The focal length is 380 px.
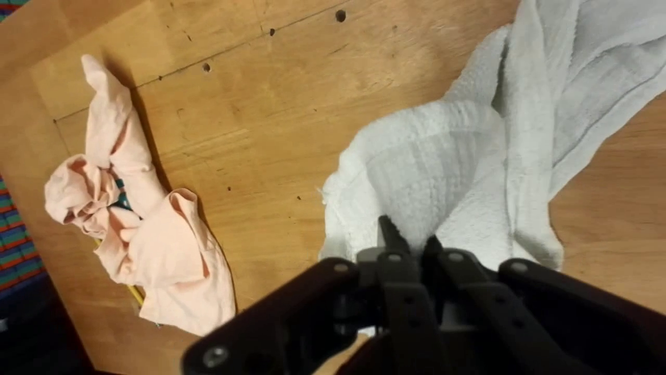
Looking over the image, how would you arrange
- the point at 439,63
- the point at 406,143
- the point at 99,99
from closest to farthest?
1. the point at 406,143
2. the point at 439,63
3. the point at 99,99

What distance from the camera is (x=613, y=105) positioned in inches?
10.17

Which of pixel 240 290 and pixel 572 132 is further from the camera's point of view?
pixel 240 290

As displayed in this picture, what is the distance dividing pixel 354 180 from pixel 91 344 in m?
0.78

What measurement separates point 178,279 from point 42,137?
1.031 feet

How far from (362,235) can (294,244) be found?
0.25 m

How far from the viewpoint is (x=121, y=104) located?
1.401ft

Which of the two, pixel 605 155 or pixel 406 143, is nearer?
pixel 406 143

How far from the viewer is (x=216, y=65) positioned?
392mm

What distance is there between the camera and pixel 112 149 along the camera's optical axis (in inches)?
17.70

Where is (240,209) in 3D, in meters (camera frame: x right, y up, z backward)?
(-0.109, -0.022, -0.442)

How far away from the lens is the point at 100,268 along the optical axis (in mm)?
616

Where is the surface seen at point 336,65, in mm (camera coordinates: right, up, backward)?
(1, 110, -336)

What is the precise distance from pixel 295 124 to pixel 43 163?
1.514ft

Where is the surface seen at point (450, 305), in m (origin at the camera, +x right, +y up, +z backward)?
(0.036, -0.036, -0.118)

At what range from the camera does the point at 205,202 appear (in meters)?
0.46

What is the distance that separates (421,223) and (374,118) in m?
0.19

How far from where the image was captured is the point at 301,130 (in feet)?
1.23

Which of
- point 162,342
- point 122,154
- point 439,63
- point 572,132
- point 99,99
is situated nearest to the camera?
point 572,132

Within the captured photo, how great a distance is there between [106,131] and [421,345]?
0.46 metres

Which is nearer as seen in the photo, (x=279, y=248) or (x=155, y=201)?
(x=279, y=248)

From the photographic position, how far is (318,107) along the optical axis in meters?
0.36

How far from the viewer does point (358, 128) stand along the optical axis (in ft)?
1.14
